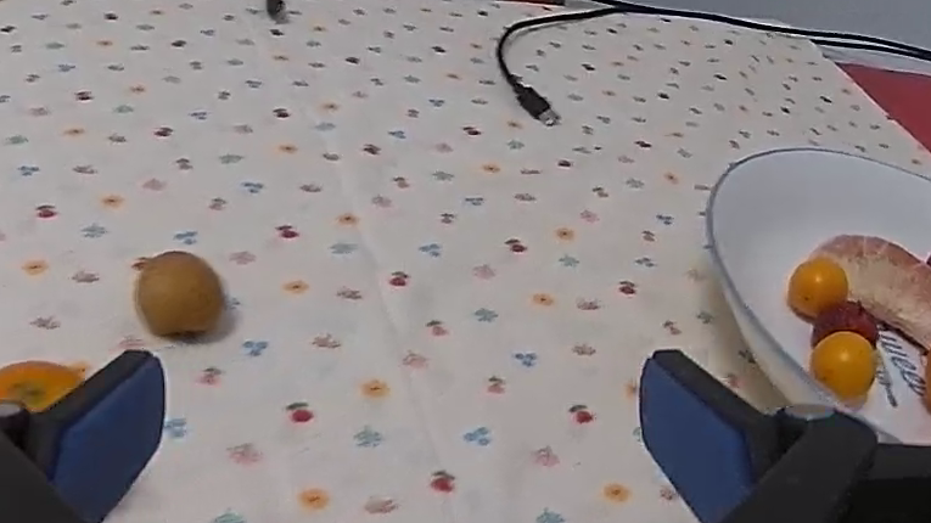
1. Which is it in the photo: is the white plate near (768,189) to the left or to the right of the orange fruit near (27,382)?
right
2. Which way along the image's horizontal axis does the brown kiwi-like fruit near (179,293) need to go to meet the white plate near (768,189)? Reply with left or right.
right
3. Picture-wise, does getting the brown kiwi-like fruit near (179,293) to the orange fruit near (27,382) require moving it down or up?
down
